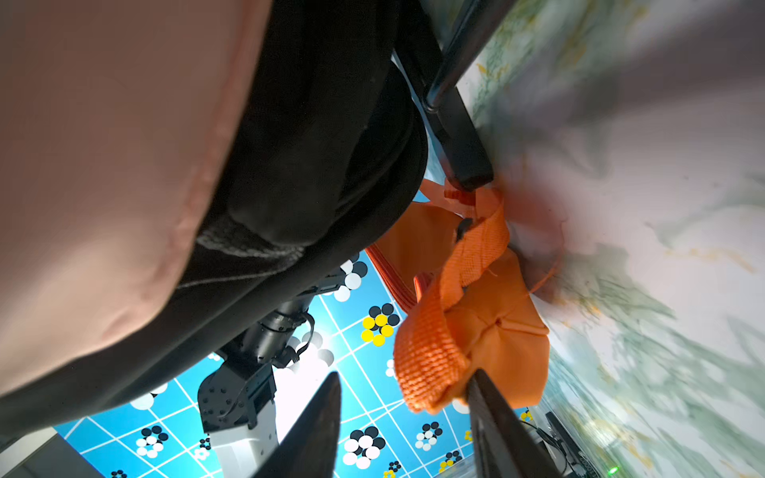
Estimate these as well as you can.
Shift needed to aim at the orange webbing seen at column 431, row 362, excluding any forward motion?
1.2 centimeters to the right / 0.7 centimeters up
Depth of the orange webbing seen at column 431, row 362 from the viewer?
about 9.5 centimeters
